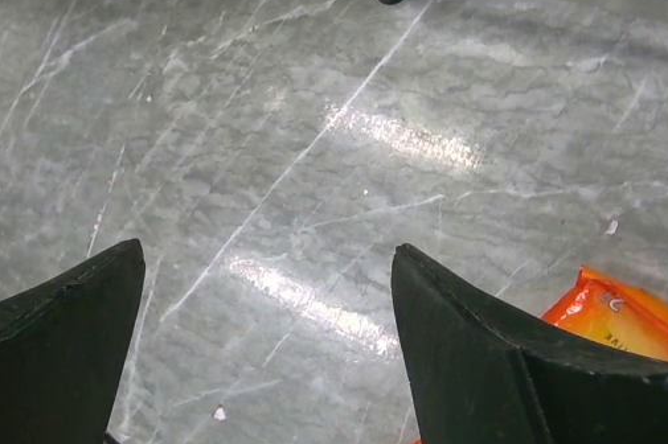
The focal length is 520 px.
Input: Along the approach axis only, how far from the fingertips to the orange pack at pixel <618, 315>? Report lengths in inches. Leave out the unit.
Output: 1
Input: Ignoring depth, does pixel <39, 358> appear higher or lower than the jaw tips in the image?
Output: lower
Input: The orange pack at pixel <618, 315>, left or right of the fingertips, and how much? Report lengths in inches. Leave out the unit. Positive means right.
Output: +6
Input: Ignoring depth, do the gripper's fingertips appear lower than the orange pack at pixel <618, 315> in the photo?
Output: no
